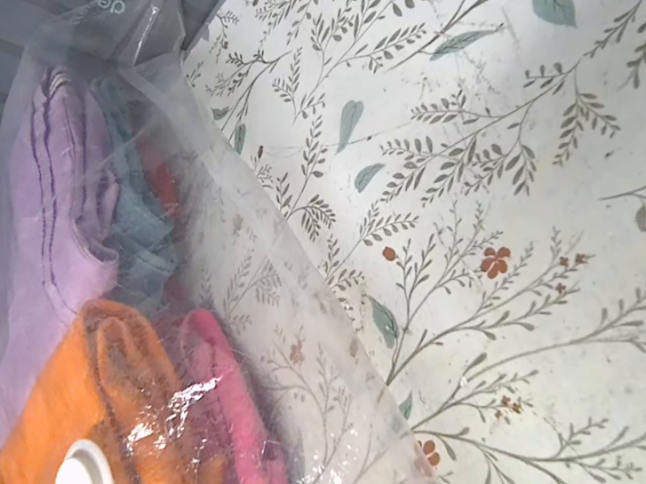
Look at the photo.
more distant: the spot at pixel (542, 195) or the spot at pixel (343, 353): The spot at pixel (343, 353).
deeper object, the spot at pixel (360, 440) vs the spot at pixel (346, 81): The spot at pixel (346, 81).
distant one of the spot at pixel (210, 41), the spot at pixel (301, 14): The spot at pixel (210, 41).
Euclidean the spot at pixel (317, 181)–the spot at pixel (210, 41): 21.4 cm.
line length the spot at pixel (301, 14) to the spot at pixel (346, 81): 8.1 cm.
the spot at pixel (360, 440) / the spot at pixel (542, 195) distance: 14.5 cm.
the spot at pixel (317, 181) depth value: 37.5 cm.
